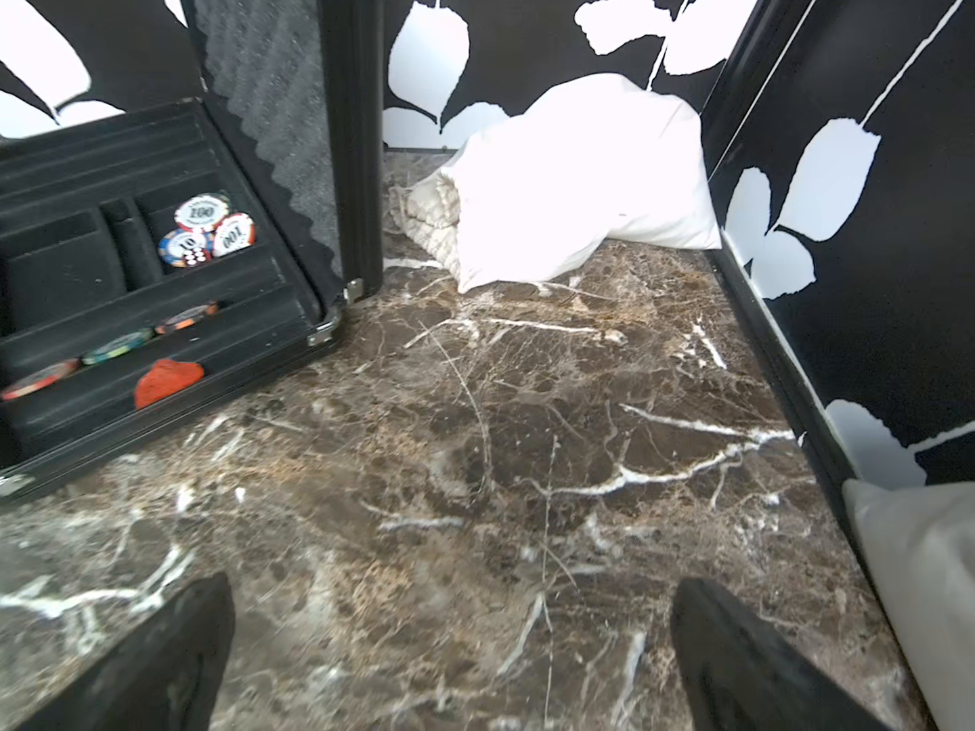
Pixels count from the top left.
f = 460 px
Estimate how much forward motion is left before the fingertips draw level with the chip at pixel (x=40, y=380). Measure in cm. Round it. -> 16cm
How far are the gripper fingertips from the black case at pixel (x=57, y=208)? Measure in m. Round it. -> 0.44m
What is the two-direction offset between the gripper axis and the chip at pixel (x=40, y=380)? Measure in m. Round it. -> 0.24m to the left and 0.05m down
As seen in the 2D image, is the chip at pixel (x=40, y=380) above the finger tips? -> yes
